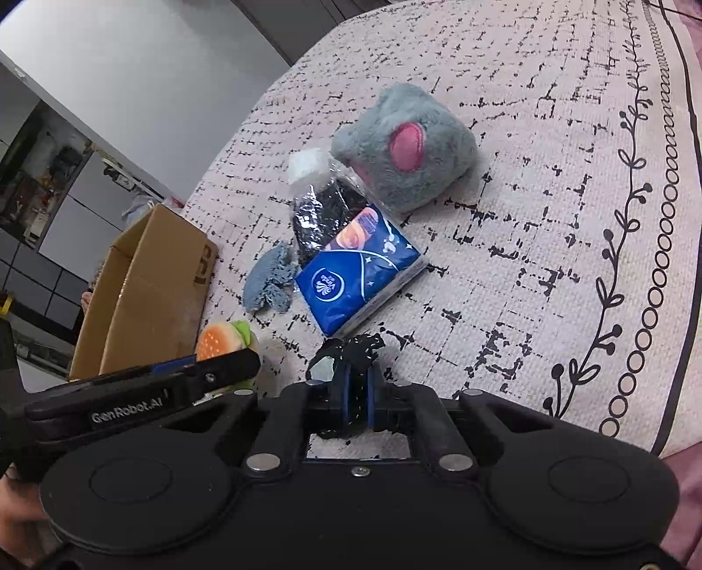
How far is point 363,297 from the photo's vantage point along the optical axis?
0.175 m

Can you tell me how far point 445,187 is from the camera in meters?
0.176

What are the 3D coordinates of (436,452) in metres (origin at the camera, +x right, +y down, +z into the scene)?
(0.015, 0.033, 0.059)

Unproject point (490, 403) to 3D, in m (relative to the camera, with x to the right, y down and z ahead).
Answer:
(0.036, 0.032, 0.081)

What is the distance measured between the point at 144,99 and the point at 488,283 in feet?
4.864

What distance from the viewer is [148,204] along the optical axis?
130.1cm

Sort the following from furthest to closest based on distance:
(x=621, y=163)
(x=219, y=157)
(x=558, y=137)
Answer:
(x=219, y=157), (x=558, y=137), (x=621, y=163)

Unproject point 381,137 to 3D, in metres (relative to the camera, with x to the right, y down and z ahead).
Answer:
(0.011, -0.079, 0.157)

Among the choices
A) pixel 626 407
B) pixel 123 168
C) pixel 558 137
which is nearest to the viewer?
pixel 626 407

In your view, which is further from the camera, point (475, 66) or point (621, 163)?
point (475, 66)

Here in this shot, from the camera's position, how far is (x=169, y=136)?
1118 mm

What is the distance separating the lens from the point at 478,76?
0.774ft

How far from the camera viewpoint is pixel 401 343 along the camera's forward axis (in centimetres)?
17.2

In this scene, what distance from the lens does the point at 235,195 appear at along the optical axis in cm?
39.8

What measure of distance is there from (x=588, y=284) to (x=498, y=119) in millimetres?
138

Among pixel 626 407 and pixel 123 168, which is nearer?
pixel 626 407

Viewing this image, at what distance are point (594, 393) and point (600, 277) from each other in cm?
5.6

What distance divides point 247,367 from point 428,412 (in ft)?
0.375

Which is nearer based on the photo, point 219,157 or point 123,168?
point 219,157

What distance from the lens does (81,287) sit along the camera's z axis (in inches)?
83.23

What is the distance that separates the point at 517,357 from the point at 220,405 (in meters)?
0.124

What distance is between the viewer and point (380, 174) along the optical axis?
17.2cm

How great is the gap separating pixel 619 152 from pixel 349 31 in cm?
58.5
